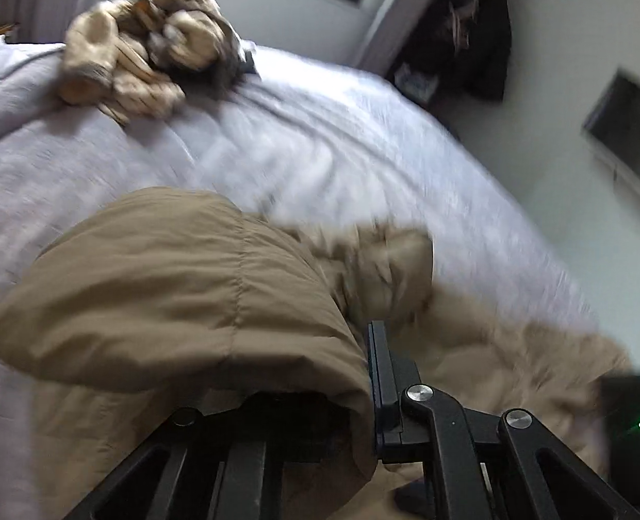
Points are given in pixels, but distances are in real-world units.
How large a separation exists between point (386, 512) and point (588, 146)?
1.618m

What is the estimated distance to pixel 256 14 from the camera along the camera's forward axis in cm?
126.0

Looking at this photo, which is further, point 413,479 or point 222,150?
point 222,150

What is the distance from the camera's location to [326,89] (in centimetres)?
93.2

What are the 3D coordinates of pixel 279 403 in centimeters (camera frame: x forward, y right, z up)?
(7.8, -1.1, -3.7)

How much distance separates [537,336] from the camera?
1.341ft

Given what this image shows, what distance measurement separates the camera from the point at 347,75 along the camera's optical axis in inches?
45.85

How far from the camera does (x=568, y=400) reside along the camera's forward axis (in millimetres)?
328

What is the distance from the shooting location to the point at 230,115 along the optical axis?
600 millimetres

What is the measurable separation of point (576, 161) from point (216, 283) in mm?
1666

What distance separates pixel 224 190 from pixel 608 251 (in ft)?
4.979

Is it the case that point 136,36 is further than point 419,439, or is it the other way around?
point 136,36

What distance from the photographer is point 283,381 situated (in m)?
0.072

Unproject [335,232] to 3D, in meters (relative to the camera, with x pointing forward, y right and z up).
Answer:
(0.443, 0.021, 0.038)

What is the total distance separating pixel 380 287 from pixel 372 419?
0.256 meters

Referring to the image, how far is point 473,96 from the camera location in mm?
1591

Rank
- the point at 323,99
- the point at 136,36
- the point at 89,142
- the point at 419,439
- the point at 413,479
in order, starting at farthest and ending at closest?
the point at 323,99, the point at 136,36, the point at 89,142, the point at 413,479, the point at 419,439

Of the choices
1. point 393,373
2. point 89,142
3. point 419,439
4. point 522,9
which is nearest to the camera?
point 419,439

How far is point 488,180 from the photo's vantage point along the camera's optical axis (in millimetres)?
820

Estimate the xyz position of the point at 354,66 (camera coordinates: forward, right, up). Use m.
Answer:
(1.559, 0.169, 1.085)

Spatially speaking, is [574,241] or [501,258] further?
[574,241]

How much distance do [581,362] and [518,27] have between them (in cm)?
179.5

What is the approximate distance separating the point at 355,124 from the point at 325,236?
19.51 inches
